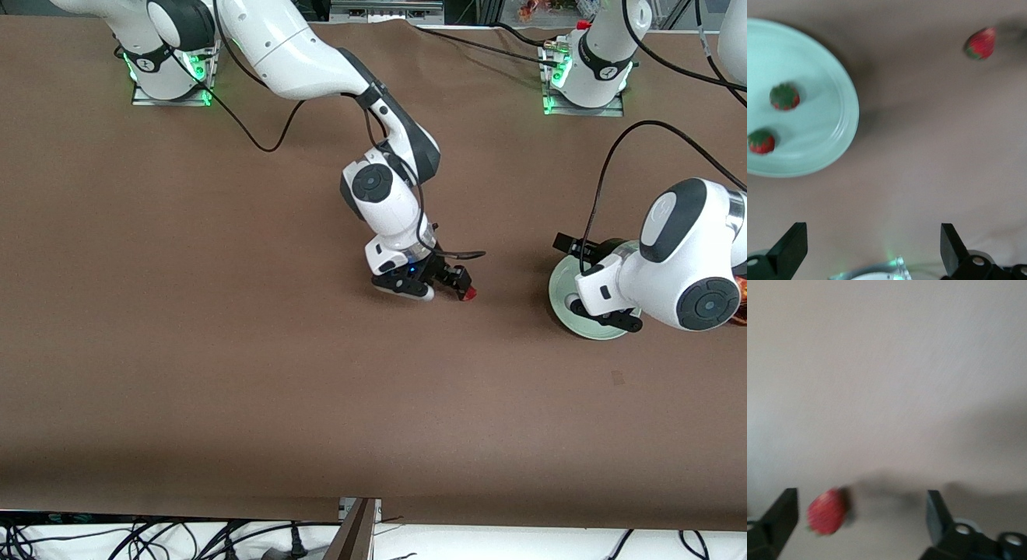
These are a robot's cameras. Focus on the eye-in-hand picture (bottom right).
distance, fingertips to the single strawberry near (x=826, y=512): 6 cm
